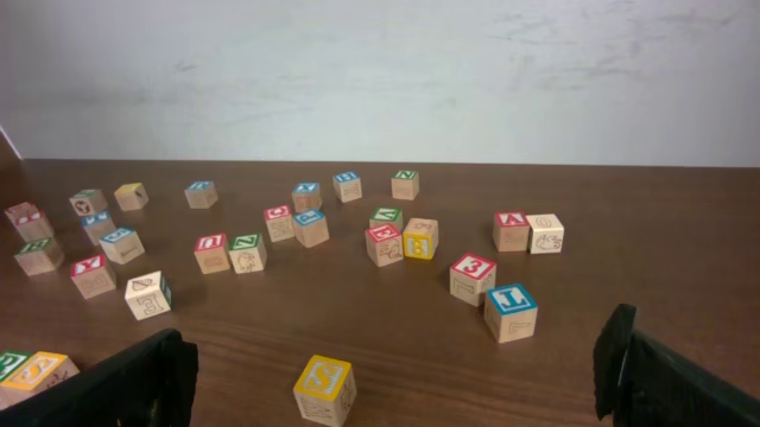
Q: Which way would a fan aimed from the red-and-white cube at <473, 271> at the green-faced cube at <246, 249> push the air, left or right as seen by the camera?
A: left
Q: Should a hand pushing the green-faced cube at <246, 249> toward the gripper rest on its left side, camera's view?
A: yes
